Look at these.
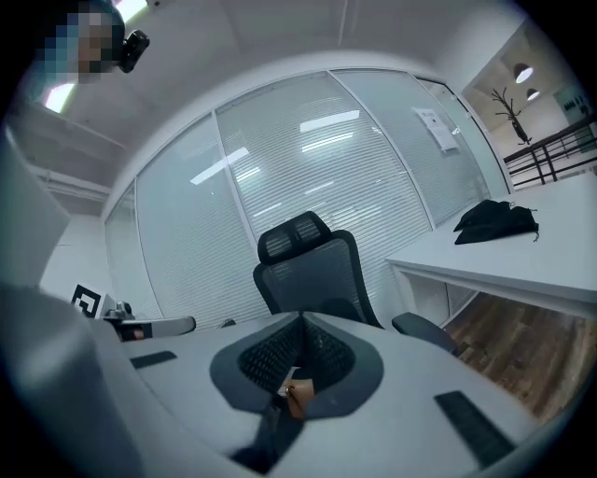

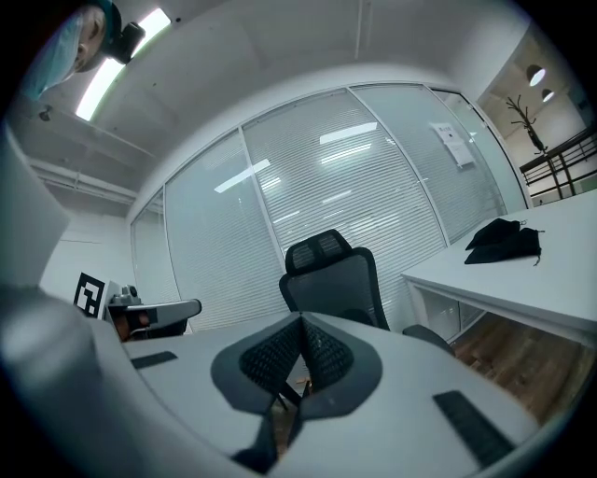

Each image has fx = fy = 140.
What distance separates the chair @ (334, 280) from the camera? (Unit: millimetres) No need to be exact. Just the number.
692
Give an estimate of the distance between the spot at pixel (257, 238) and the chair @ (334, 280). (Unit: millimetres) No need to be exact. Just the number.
574
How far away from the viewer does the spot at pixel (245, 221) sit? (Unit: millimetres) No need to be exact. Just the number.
958
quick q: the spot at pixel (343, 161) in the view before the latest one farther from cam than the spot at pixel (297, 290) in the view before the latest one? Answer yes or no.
Yes.
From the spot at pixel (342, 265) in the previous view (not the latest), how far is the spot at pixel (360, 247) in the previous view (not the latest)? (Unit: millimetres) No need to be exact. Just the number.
227
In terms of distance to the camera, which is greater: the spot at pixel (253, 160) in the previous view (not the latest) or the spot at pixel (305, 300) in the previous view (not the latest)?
spot at pixel (253, 160) in the previous view (not the latest)
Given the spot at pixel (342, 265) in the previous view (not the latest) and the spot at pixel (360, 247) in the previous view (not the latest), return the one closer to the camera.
spot at pixel (342, 265) in the previous view (not the latest)
